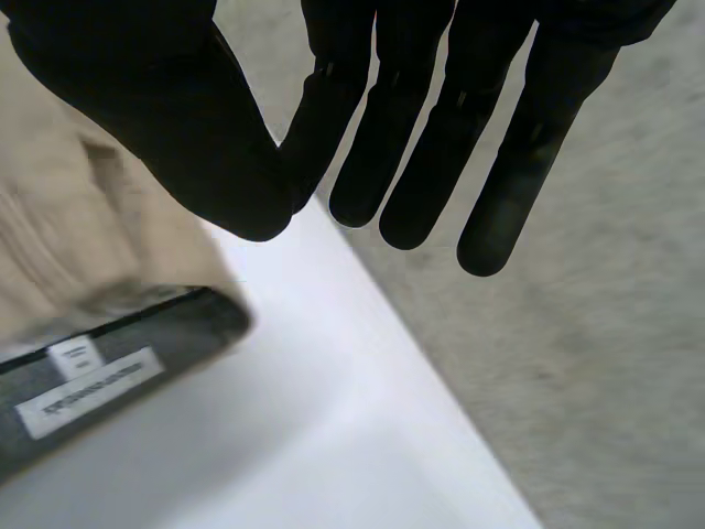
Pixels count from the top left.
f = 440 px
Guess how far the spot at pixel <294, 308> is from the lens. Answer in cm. About 41.7 centimetres from the camera.
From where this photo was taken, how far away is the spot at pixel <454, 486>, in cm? About 42.7 centimetres from the camera.
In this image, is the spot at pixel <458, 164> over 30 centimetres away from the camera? no
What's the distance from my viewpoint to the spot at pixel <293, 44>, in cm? Estimated at 63.8 centimetres.
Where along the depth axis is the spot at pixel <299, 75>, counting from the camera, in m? It's 0.636 metres away.
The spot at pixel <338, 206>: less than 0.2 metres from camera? yes
